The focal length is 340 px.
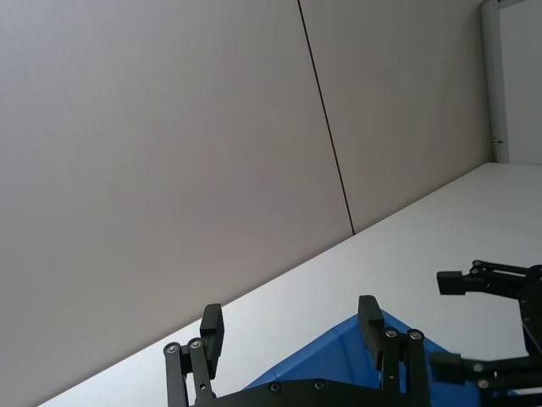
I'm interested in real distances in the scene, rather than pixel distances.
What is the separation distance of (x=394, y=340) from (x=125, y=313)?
423 mm

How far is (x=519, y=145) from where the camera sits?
71.9cm

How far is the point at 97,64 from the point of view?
42.0cm

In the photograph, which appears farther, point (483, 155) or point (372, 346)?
point (483, 155)

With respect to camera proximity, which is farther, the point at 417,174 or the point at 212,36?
the point at 417,174

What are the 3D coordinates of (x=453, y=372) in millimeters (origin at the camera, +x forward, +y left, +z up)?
(185, -101, -97)

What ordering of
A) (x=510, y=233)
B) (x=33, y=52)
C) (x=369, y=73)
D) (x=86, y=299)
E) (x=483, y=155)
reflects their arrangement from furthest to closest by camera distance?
(x=483, y=155)
(x=369, y=73)
(x=510, y=233)
(x=86, y=299)
(x=33, y=52)

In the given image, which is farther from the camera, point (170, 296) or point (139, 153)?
point (170, 296)

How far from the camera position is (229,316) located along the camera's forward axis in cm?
51.3

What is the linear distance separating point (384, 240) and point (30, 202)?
0.542 meters

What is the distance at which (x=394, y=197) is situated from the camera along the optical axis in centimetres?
68.5

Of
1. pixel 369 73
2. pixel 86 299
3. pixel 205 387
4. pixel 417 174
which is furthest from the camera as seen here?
pixel 417 174

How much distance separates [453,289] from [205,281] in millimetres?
367

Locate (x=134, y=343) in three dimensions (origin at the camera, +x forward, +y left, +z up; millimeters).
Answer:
(480, 200, -210)

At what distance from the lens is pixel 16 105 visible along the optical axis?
0.389m

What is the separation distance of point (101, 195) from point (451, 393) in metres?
0.435

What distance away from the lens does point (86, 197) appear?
42.6cm

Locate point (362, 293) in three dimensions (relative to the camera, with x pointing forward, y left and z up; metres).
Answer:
(0.484, -0.131, -0.138)

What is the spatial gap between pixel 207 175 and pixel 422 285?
34.8 centimetres

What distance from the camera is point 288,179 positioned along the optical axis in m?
0.565

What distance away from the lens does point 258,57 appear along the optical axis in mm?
513

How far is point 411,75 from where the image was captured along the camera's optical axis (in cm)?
64.7

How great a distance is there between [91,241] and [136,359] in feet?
0.601
